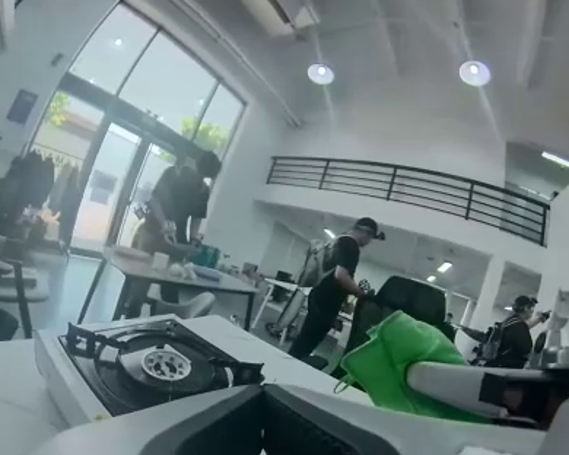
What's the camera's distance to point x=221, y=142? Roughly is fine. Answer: 192 inches
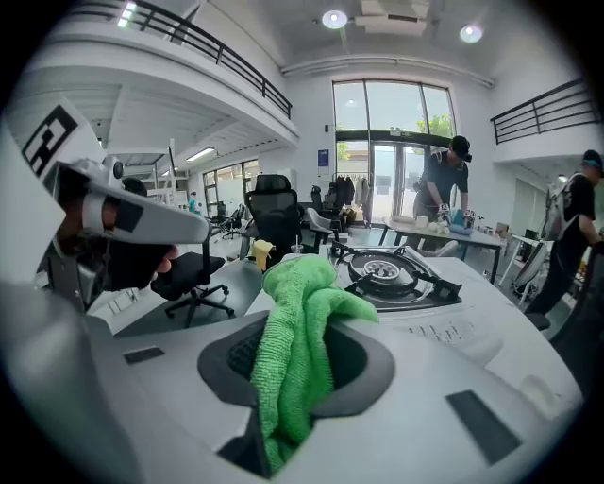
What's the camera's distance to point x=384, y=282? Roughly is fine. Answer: 9 inches
